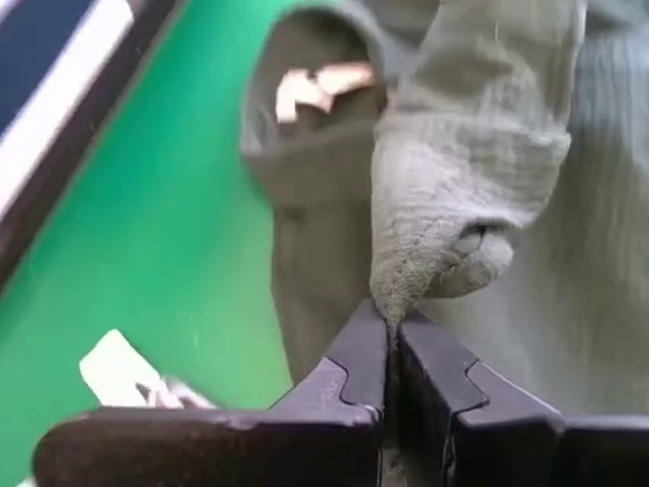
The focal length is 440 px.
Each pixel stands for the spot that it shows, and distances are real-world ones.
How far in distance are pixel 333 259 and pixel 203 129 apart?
0.165 meters

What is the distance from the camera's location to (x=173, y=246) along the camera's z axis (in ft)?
1.085

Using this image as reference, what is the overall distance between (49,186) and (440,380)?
38.2cm

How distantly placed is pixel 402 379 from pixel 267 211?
0.268 metres

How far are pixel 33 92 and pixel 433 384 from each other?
0.391 metres

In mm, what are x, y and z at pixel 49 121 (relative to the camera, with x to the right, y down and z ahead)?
(-226, -101, 362)

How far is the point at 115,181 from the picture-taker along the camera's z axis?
1.169ft

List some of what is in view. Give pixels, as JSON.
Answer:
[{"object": "shirt", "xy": [430, 264]}]

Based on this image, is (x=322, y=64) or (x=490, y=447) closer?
(x=490, y=447)

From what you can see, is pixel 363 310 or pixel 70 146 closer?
pixel 363 310

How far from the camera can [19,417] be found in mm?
289

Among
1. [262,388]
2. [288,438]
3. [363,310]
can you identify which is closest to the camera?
[288,438]

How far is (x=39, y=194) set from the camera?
351 mm

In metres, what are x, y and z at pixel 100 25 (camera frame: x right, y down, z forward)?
(-0.198, -0.193, 0.389)

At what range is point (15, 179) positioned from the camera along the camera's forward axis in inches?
13.69

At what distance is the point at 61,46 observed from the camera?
1.156ft

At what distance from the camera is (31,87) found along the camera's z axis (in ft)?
1.105

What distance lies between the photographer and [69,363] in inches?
11.88
